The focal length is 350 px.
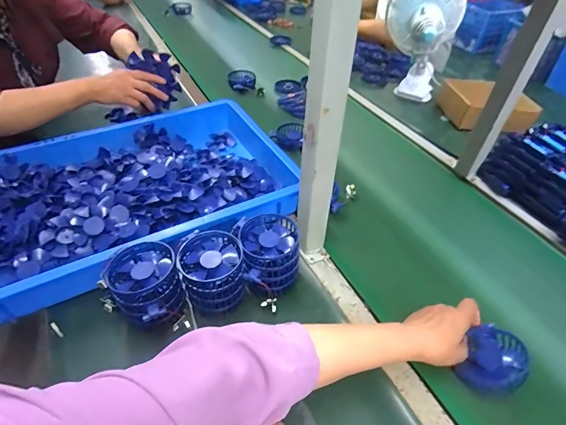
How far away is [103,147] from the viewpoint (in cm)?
73.3

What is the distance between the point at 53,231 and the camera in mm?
567

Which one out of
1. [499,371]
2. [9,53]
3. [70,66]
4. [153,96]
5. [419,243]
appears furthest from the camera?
[70,66]

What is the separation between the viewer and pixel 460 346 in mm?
448

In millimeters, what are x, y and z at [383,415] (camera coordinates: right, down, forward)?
(127, 257, 450)

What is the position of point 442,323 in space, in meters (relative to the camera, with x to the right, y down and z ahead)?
(0.201, 0.140, 0.445)

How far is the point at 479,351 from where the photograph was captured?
48.5 cm

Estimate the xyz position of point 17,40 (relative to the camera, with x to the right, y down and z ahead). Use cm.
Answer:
(-64.3, -41.4, 85.7)

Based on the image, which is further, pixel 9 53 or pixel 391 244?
pixel 9 53

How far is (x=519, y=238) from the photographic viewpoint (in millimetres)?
641

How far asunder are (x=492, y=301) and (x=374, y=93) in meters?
0.751

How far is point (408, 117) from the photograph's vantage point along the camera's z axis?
1.108m

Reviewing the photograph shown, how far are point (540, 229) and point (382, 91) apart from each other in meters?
0.648

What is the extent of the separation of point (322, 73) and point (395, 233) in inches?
16.63

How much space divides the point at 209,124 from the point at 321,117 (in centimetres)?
44.6

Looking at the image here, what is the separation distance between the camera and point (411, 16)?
951mm

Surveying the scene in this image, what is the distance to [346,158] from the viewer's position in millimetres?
700

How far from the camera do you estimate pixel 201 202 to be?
596 mm

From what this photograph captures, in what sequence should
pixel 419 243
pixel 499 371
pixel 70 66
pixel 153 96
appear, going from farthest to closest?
pixel 70 66, pixel 153 96, pixel 419 243, pixel 499 371

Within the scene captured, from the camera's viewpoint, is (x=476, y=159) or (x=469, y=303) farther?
(x=476, y=159)

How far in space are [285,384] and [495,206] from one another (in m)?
0.546

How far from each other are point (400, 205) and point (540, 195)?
0.266 meters

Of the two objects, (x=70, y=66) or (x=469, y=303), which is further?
(x=70, y=66)
